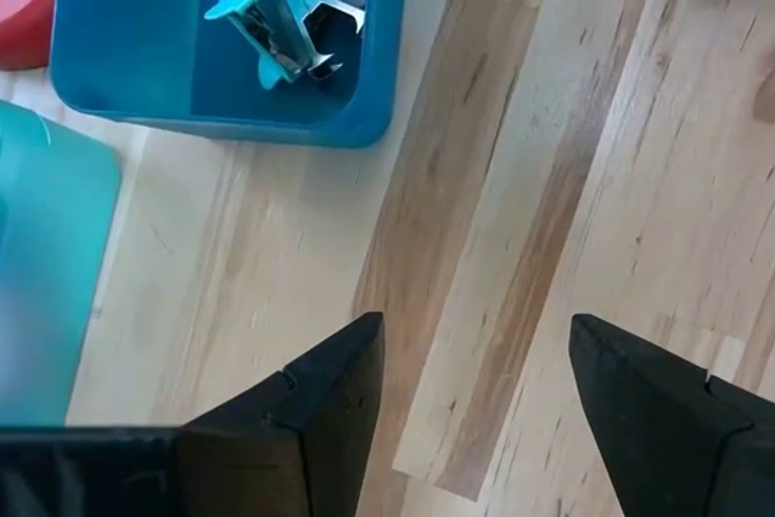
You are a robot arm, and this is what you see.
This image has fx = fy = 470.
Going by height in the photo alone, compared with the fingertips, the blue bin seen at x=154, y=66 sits higher.
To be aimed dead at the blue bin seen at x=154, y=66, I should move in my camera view up.
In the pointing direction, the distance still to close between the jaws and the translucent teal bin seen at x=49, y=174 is 109 millimetres.
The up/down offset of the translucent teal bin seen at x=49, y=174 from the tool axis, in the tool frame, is 23 millimetres up.
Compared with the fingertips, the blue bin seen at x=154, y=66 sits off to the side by 145 millimetres left.
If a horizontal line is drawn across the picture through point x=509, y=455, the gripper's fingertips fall above it.
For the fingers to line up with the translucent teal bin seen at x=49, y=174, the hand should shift 184 millimetres left.
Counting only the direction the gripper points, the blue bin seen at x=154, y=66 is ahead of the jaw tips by 141 millimetres.
